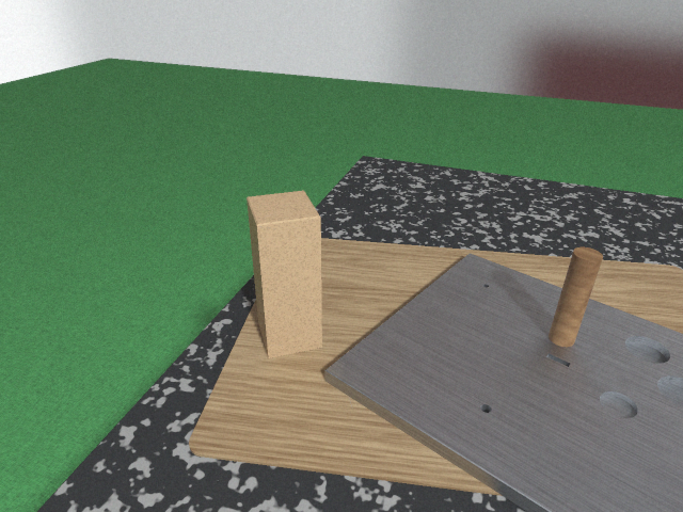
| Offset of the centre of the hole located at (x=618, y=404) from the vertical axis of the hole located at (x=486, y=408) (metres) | 0.077 |
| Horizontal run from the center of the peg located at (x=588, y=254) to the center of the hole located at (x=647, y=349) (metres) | 0.053 |
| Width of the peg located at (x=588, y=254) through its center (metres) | 0.016 |
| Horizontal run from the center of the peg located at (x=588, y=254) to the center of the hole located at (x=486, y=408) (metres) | 0.089 |
